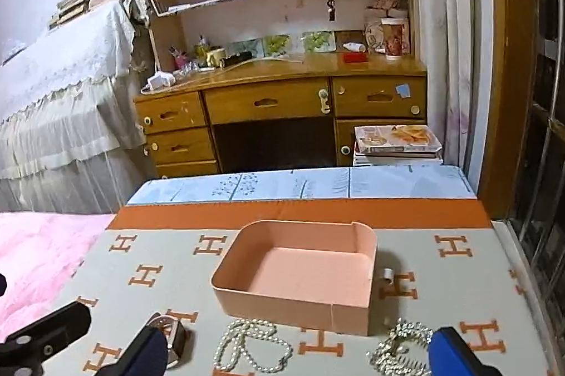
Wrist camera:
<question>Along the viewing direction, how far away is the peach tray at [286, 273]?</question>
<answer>42.9 centimetres.</answer>
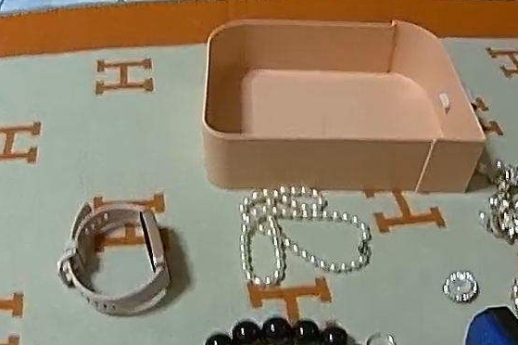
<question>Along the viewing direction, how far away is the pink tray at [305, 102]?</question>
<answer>42.3 centimetres.</answer>
